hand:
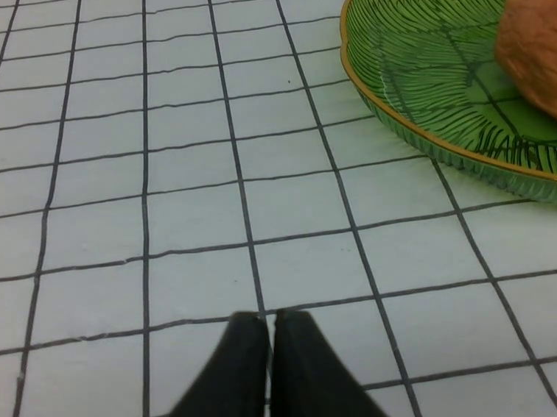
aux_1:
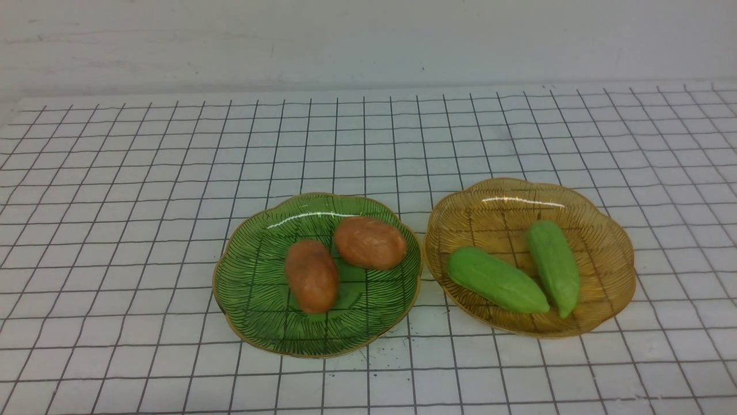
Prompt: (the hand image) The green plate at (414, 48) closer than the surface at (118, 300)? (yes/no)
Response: No.

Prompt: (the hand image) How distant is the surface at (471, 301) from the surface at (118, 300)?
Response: 5.7 in.

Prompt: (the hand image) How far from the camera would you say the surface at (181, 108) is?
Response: 14.9 in.

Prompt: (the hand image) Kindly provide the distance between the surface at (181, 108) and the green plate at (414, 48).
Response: 5.7 in.

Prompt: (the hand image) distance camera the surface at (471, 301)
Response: 10.8 in.

